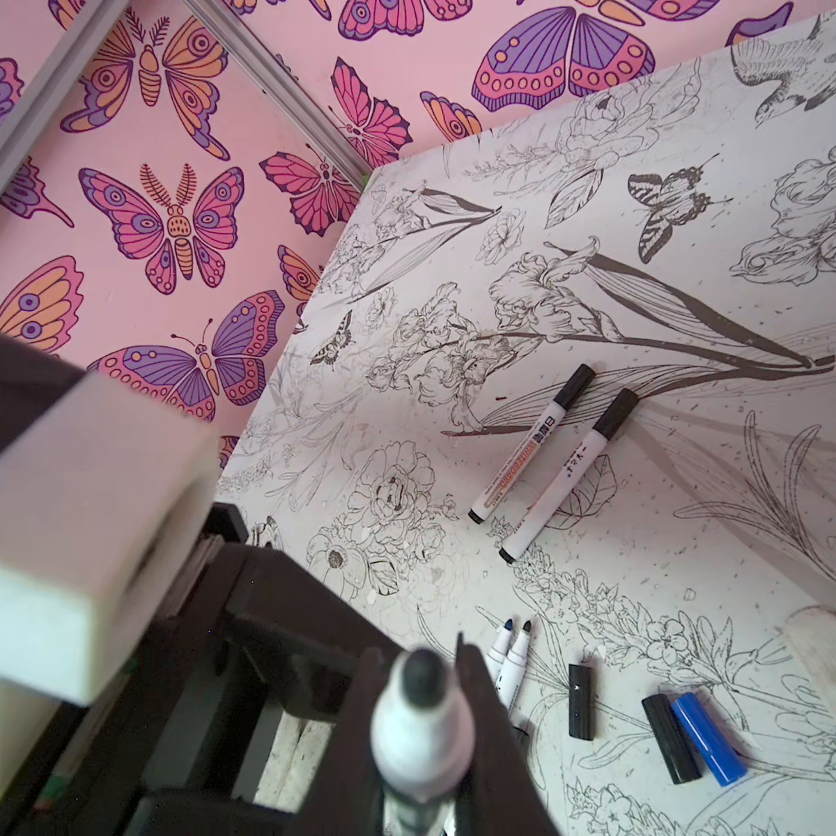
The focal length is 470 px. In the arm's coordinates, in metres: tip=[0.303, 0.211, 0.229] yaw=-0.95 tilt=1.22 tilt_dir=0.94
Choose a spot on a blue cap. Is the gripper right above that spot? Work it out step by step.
Blue cap: pixel (719, 756)
Going straight down, the gripper lands at: (420, 678)
Error right in the image ≈ 0.007 m
Error up in the image ≈ -0.005 m
Image right, in the arm's axes = (cos(yaw), sin(yaw)) = (cos(-0.95), sin(-0.95)) = (0.582, -0.813)
Image up, in the arm's axes = (-sin(yaw), cos(yaw)) = (0.813, 0.582)
Move = error right × image right + error up × image up = 0.007 × (0.582, -0.813) + (-0.005) × (0.813, 0.582) = (0.000, -0.009) m
Target = tip + move = (0.303, 0.211) + (0.000, -0.009) = (0.303, 0.202) m
Distance to move = √(0.000² + (-0.009)²) = 0.009 m
Lined up (within 0.02 m)? 0.009 < 0.02, so yes
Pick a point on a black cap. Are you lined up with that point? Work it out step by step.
Black cap: pixel (626, 398)
Going straight down, the gripper lands at: (420, 678)
Error right in the image ≈ 0.015 m
Error up in the image ≈ 0.180 m
Image right, in the arm's axes = (cos(yaw), sin(yaw)) = (cos(-0.95), sin(-0.95)) = (0.582, -0.813)
Image up, in the arm's axes = (-sin(yaw), cos(yaw)) = (0.813, 0.582)
Move = error right × image right + error up × image up = 0.015 × (0.582, -0.813) + 0.180 × (0.813, 0.582) = (0.155, 0.093) m
Target = tip + move = (0.303, 0.211) + (0.155, 0.093) = (0.458, 0.304) m
Distance to move = √(0.155² + 0.093²) = 0.181 m
Lined up (within 0.02 m)? 0.181 ≥ 0.02, so no
